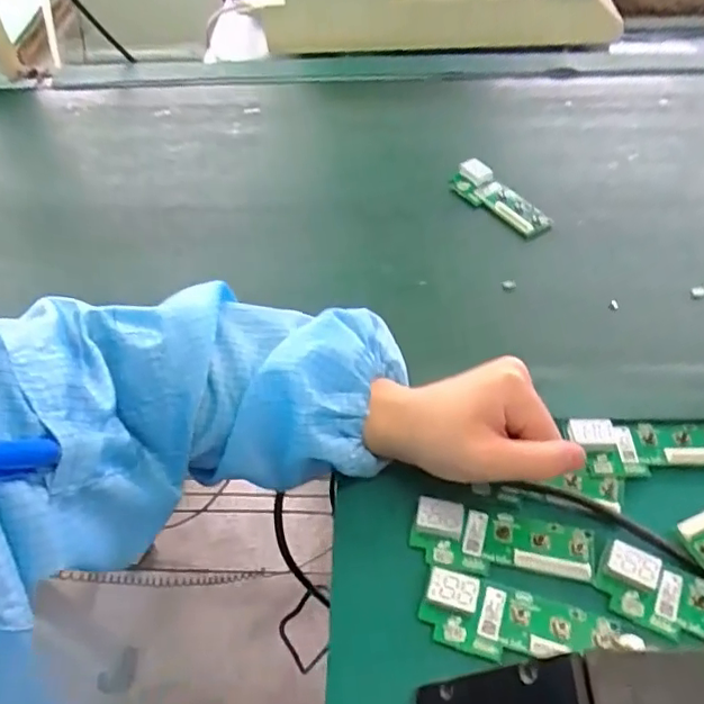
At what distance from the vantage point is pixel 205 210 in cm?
55.6

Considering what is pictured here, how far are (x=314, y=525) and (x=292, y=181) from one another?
40.5 centimetres

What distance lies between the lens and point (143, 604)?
1.012 metres

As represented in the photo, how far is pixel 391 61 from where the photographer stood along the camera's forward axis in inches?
29.17

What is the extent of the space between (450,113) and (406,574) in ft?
1.486

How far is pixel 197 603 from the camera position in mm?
1035

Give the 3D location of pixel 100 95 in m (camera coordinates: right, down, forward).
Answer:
(-0.282, -0.289, 0.706)

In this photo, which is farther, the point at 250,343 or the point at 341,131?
the point at 341,131

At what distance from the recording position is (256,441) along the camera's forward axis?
351 millimetres

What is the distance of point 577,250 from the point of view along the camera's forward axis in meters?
0.508

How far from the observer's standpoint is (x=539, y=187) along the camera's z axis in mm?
548

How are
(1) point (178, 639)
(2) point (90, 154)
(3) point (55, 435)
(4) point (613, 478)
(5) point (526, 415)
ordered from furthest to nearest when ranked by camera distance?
(1) point (178, 639) > (2) point (90, 154) > (4) point (613, 478) > (5) point (526, 415) > (3) point (55, 435)

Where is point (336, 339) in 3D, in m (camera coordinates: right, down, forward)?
(-0.009, -0.007, 0.357)

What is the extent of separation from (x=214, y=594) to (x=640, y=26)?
1.056 metres

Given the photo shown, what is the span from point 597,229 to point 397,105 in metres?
0.245

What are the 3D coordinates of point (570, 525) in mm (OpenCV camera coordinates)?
(126, 100, 361)

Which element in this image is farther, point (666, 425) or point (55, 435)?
point (666, 425)

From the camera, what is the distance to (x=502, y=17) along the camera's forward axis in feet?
2.838

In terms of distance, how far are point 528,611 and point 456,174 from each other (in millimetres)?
387

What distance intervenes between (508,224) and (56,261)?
0.408m

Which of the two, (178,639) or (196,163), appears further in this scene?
(178,639)

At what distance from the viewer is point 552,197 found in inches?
21.28

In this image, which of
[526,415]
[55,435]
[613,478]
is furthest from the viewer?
[613,478]
